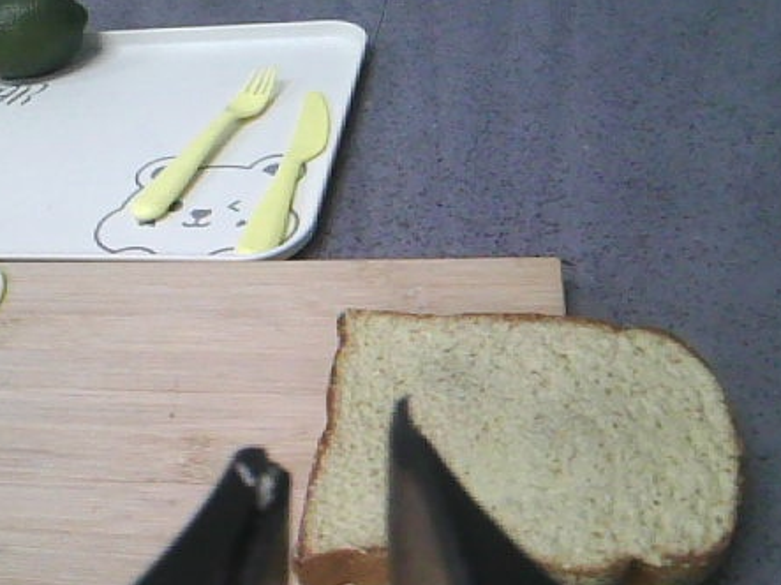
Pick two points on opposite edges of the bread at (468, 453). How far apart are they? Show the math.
Physical size ~ 14.0 cm
Edges: (318, 447), (738, 466)
Apparent size = sqrt((738 - 318)**2 + (466 - 447)**2) = 420 px
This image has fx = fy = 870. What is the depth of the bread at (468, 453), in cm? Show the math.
Depth = focal length * physical size / apparent size = 870 * 14.0 / 420 = 29.0 cm
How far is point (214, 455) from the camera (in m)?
0.34
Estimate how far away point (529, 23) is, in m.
0.61
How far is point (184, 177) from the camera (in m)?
0.49
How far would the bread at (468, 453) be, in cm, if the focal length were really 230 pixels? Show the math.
Depth = focal length * physical size / apparent size = 230 * 14.0 / 420 = 7.7 cm
